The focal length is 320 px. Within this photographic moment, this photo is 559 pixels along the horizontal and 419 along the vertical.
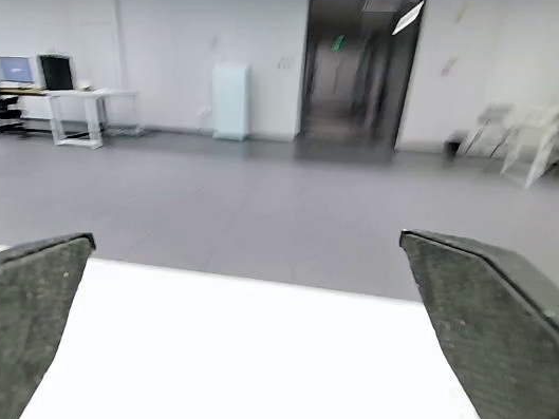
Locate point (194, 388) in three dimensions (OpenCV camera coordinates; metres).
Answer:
(-0.082, 0.175, 0.298)

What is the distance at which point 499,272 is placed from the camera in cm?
6.7

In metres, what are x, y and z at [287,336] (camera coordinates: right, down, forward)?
(0.010, 0.148, 0.363)

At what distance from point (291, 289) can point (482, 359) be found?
1.247ft

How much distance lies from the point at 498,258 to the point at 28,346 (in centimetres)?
10.8

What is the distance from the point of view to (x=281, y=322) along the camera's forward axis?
0.381 metres

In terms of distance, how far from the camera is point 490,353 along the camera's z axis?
0.068 metres

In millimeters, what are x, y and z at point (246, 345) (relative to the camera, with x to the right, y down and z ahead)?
(-37, 154, 348)

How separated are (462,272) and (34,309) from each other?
10.2 centimetres

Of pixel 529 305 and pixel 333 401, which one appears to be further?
pixel 333 401

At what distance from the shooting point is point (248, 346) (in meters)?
0.347

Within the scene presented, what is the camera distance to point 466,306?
2.92 inches

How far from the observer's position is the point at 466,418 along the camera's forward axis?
291 millimetres

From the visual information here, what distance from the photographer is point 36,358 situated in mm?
72

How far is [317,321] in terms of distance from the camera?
0.387 metres

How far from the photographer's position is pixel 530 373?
0.060 metres

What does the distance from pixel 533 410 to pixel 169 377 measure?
0.322 metres

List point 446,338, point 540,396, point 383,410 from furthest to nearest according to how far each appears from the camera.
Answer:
1. point 383,410
2. point 446,338
3. point 540,396

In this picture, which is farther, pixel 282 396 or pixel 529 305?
pixel 282 396

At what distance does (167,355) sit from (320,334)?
174 mm

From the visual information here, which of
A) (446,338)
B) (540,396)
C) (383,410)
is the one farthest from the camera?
(383,410)

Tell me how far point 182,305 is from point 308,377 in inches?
7.12
